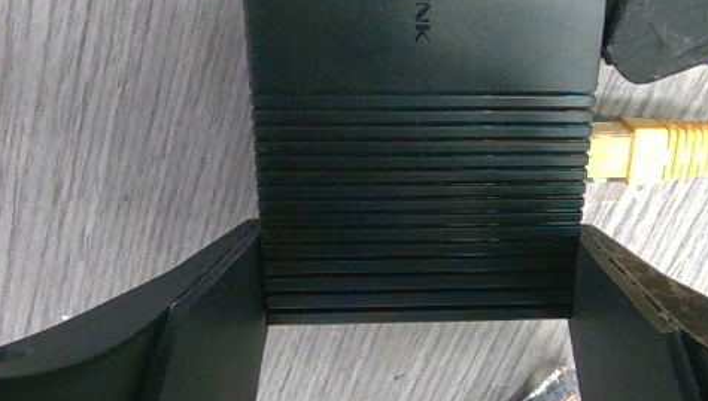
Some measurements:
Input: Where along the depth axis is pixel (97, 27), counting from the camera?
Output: 14.0 centimeters
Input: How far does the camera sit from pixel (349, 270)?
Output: 13.1 centimeters
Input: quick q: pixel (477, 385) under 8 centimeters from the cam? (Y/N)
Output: N
